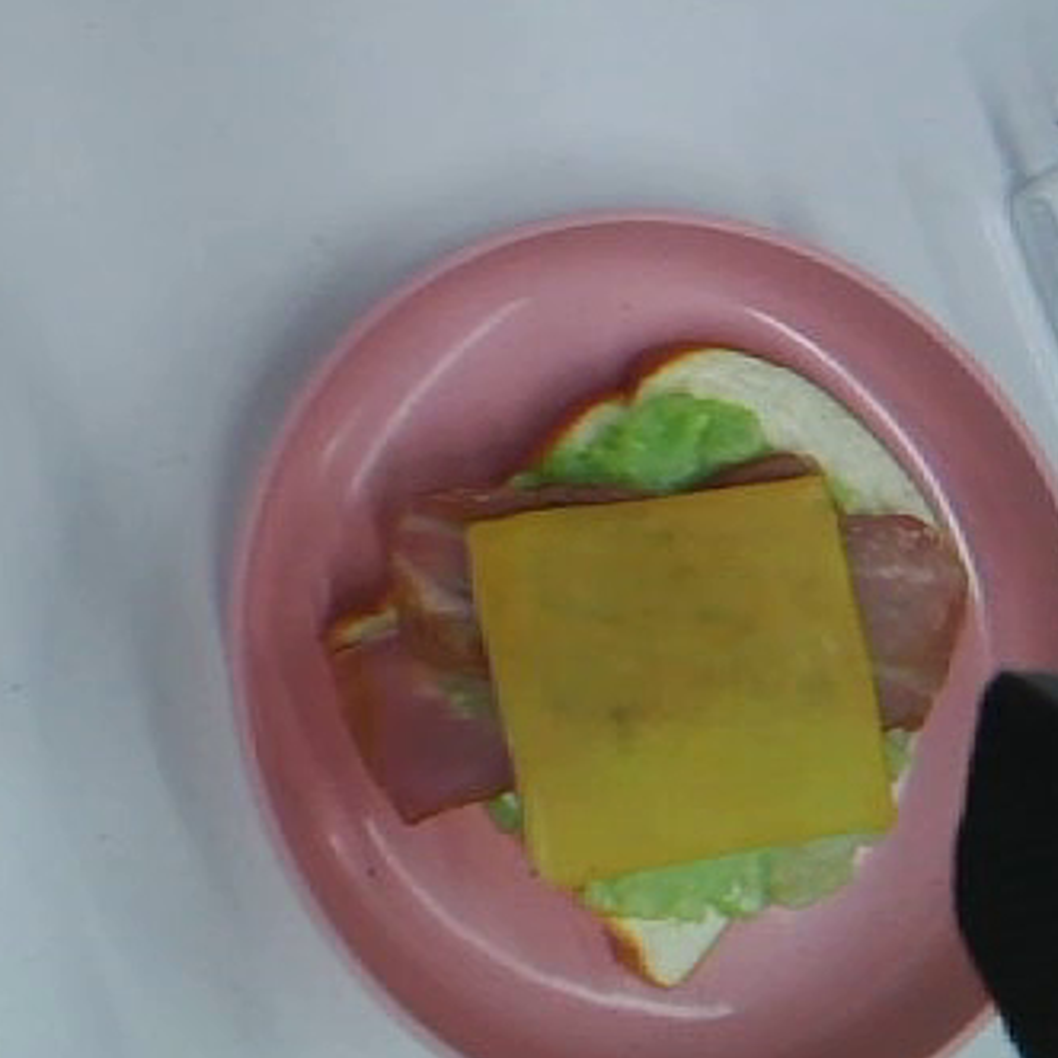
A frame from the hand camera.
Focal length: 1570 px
Q1. The plate at pixel (823, 1008) should sit in the middle of the final image. Adding canvas is not allowed, only trimming: which side, right or left?
A1. left

Q2. If one arm comes in from the left edge of the photo and another from the right, which arm is farther from the plate at pixel (823, 1008), left or right?
A2. left

